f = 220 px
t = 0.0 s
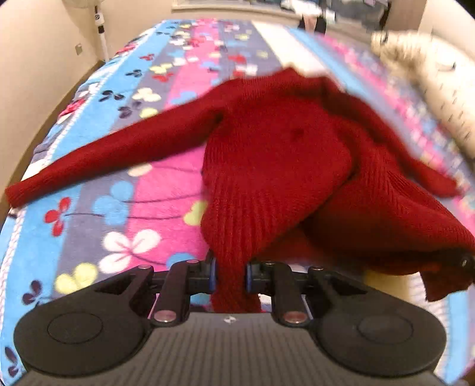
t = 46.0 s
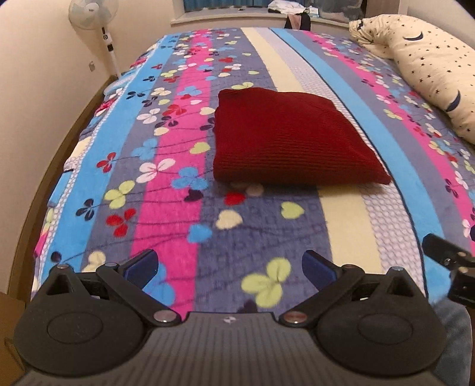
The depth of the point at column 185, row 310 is 28.5 centimeters.
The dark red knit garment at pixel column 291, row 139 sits 36.4 centimeters from the camera.
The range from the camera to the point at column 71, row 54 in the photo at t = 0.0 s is 107.5 centimeters.
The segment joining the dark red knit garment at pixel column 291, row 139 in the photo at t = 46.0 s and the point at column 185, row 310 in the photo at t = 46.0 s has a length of 32.3 centimeters.
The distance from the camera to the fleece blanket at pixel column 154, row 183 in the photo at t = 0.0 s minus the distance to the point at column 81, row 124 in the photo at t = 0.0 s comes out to -5.9 centimeters.
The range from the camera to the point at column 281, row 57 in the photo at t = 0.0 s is 64.0 centimeters.
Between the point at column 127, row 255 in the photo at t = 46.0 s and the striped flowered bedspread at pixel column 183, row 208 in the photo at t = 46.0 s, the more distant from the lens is the striped flowered bedspread at pixel column 183, row 208 in the photo at t = 46.0 s.
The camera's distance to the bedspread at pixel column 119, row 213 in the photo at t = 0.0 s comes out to 25.9 centimeters.
